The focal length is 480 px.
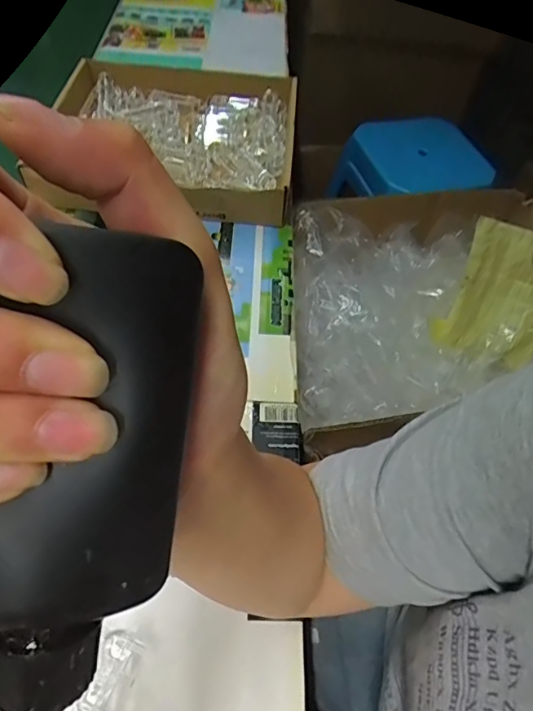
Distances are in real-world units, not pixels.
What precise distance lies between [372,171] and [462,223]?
1.314ft

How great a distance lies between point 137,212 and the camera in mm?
111

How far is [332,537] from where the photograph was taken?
0.285 metres

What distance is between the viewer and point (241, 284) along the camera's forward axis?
0.544m

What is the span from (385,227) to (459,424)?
0.760 m

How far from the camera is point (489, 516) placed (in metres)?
0.229

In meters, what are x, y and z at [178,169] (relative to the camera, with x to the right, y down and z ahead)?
(-0.115, -0.244, 0.630)

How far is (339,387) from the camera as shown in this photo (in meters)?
0.755

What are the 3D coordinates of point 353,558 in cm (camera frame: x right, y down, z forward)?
(5.0, 11.7, 27.7)

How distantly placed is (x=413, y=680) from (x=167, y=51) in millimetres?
978

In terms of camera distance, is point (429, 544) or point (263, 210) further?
point (263, 210)

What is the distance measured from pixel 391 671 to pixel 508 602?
19.1 cm

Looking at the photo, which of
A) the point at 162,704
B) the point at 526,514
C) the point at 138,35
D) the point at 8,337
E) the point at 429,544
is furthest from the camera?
the point at 138,35

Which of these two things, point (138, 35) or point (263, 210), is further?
point (138, 35)

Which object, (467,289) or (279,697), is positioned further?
(467,289)

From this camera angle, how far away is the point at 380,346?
65.0 cm

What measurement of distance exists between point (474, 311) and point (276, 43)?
644 mm

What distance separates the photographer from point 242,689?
0.331m

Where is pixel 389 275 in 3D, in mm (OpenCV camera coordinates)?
(186, -122, 728)

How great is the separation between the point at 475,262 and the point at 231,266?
41.1 centimetres

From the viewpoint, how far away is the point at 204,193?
1.842 feet

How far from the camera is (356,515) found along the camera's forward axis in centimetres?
27.4

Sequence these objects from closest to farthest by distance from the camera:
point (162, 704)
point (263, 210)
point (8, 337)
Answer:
point (8, 337) < point (162, 704) < point (263, 210)
